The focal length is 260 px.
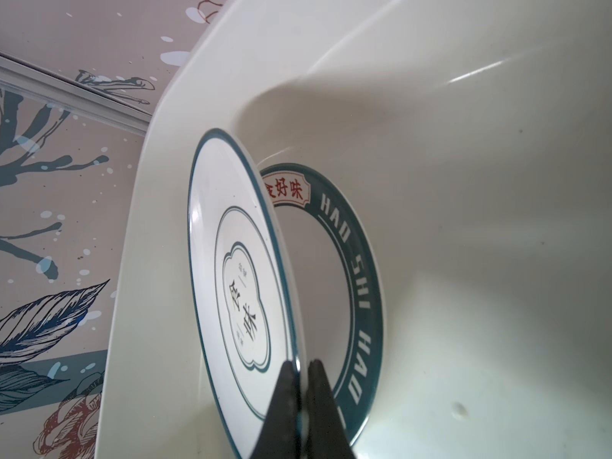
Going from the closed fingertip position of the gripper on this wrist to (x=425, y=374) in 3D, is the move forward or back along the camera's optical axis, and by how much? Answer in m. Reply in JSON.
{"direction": "forward", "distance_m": 0.027}

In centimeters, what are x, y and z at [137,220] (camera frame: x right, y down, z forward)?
(-14.5, -0.8, 21.9)

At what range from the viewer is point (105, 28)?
294mm

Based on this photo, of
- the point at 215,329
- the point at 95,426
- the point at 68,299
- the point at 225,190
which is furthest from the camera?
the point at 95,426

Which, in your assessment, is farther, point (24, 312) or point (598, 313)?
point (24, 312)

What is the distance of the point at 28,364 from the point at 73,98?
461 millimetres

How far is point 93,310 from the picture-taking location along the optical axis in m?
0.524

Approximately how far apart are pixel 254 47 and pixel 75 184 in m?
0.545

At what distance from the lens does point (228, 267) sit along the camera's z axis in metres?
0.175

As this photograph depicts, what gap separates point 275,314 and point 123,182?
566 millimetres

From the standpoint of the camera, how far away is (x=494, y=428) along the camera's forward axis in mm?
103

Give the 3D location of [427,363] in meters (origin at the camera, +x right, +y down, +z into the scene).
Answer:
(0.056, 0.059, 0.122)

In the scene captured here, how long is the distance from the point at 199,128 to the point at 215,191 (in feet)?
0.222

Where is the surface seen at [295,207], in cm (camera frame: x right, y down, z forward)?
(-0.8, -1.4, 18.0)

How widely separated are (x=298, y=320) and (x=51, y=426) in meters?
0.725

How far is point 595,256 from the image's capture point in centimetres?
8.8

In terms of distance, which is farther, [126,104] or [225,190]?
[126,104]

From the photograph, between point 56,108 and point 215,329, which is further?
point 56,108

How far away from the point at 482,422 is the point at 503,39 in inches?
5.53

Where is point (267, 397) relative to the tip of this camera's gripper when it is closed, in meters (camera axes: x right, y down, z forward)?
(-0.018, 0.035, 0.044)

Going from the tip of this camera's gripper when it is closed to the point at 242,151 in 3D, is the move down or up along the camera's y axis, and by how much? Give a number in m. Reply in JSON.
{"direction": "up", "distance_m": 0.081}

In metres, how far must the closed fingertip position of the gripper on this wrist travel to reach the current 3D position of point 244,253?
0.074

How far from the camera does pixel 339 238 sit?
145 millimetres

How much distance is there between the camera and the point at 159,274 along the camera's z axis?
0.232 meters

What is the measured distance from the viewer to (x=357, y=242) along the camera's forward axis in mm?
130

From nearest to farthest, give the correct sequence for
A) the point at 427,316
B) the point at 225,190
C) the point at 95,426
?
the point at 427,316 < the point at 225,190 < the point at 95,426

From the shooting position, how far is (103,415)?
20.2 cm
